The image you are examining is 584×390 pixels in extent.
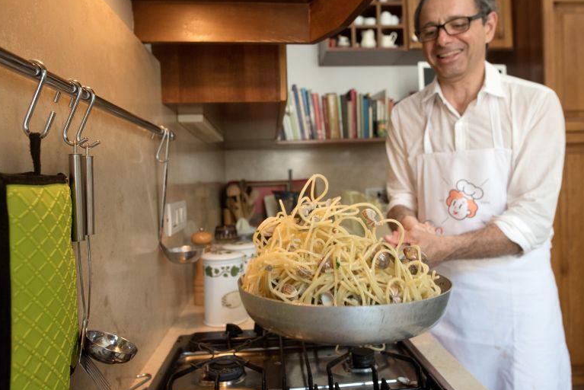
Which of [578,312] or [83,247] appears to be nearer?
[83,247]

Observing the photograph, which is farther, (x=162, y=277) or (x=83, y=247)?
(x=162, y=277)

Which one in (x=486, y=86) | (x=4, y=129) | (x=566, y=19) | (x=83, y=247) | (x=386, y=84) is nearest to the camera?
(x=4, y=129)

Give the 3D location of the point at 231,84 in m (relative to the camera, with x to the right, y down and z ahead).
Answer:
(-0.15, -0.28, 1.05)

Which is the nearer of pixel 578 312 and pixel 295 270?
pixel 295 270

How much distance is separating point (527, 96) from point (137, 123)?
110 centimetres

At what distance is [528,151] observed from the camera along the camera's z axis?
1196 millimetres

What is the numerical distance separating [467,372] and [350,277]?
375 millimetres

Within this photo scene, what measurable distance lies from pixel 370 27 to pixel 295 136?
71 centimetres

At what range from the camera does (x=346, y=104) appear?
2.34 m

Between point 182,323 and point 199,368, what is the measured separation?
1.17 feet

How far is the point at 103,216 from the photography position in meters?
0.63

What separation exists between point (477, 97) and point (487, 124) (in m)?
0.09

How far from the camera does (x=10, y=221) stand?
34cm

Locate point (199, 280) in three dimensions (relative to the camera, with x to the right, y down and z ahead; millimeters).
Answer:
(-286, 267, 1333)

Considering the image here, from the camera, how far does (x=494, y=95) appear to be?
4.12 ft

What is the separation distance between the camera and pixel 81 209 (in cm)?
48

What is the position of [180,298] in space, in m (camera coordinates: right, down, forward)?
(-0.32, 0.30, 1.22)

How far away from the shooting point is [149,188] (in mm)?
897

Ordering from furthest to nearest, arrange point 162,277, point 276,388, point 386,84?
point 386,84, point 162,277, point 276,388

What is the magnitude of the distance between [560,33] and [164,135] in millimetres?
2096

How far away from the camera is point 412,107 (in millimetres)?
1452

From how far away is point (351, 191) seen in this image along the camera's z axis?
2321 mm
